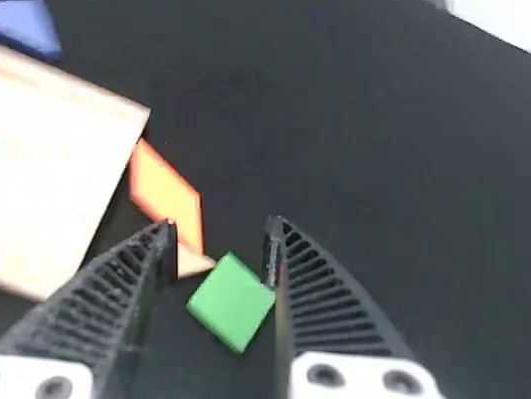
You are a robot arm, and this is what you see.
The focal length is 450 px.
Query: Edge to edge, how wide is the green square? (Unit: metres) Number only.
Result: 0.037
